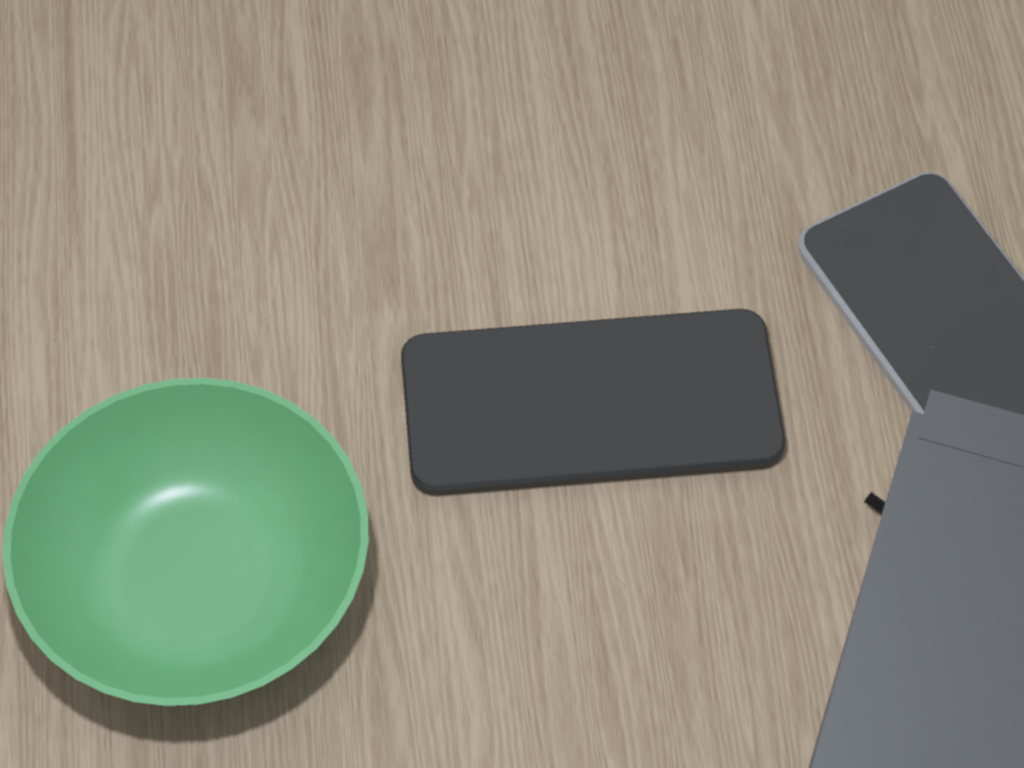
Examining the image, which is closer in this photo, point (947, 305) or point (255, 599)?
point (255, 599)

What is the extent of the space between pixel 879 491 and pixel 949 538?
33.6 cm

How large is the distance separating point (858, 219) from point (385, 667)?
0.292m

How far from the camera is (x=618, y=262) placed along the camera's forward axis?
108.6cm

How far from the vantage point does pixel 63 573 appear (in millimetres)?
994

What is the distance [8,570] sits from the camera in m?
0.967

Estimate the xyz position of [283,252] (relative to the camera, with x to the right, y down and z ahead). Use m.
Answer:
(-0.101, -0.058, 1.088)

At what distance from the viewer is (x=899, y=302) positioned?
1.066 metres

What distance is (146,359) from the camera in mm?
1061

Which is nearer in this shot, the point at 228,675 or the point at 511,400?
the point at 228,675

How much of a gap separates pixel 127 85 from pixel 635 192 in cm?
23.9

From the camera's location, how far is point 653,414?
1038 mm

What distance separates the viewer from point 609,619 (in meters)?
1.000

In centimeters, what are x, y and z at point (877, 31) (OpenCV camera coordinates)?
(17.0, -16.4, 115.0)

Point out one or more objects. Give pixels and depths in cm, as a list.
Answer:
- phone [925,292]: 106.9 cm

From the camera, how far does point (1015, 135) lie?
1120mm

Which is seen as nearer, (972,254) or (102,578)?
(102,578)

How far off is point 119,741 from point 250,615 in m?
0.072
